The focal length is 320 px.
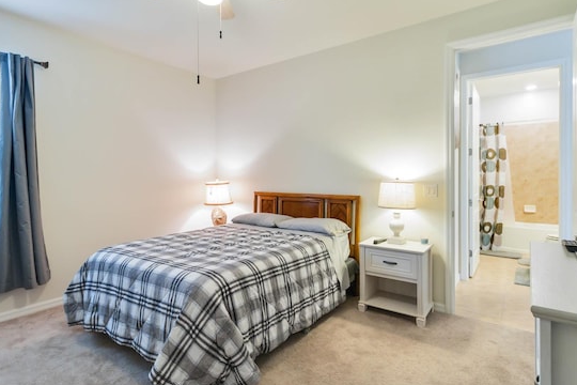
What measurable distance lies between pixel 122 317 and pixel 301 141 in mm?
2576

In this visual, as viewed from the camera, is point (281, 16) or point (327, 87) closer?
point (281, 16)

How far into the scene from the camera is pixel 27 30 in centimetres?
286

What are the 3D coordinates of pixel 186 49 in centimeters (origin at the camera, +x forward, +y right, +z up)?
(356, -115, 160)

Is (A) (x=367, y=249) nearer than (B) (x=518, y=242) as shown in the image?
Yes

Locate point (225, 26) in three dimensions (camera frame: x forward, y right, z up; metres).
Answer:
(3.01, -0.59, 1.58)

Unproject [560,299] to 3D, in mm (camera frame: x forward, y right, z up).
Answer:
(881, 736, -291)

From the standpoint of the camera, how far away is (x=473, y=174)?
164 inches

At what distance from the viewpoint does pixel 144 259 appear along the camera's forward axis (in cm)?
224

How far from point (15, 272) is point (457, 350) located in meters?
3.64

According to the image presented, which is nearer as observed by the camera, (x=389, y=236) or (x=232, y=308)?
(x=232, y=308)

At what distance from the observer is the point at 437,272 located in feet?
9.79

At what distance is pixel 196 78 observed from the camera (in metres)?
4.40

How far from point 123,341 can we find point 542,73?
536 cm

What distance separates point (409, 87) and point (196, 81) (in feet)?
9.22

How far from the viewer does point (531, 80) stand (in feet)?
14.6

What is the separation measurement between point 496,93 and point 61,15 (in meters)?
5.91

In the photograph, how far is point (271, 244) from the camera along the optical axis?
2.69 m

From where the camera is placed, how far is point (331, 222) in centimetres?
321

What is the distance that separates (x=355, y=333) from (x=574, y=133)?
80.4 inches

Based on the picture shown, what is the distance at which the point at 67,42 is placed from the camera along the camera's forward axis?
3.12 meters

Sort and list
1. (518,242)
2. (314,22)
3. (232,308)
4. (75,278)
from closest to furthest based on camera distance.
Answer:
(232,308) < (75,278) < (314,22) < (518,242)

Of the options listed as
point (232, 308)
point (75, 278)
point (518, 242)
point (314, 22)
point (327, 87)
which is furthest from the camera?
point (518, 242)
